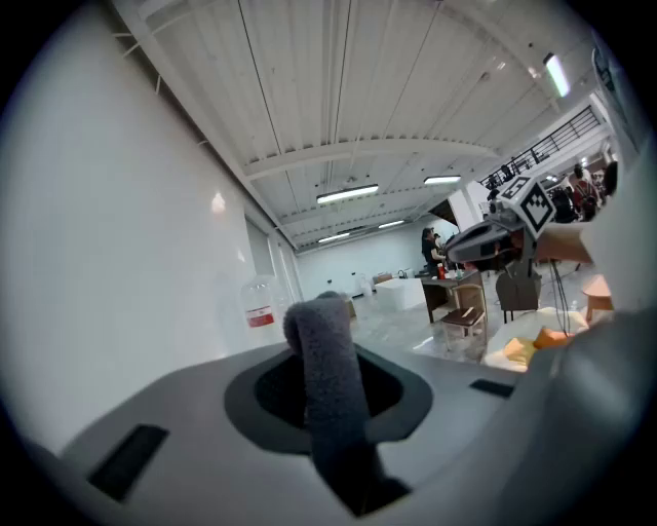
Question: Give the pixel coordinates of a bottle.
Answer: 258,305

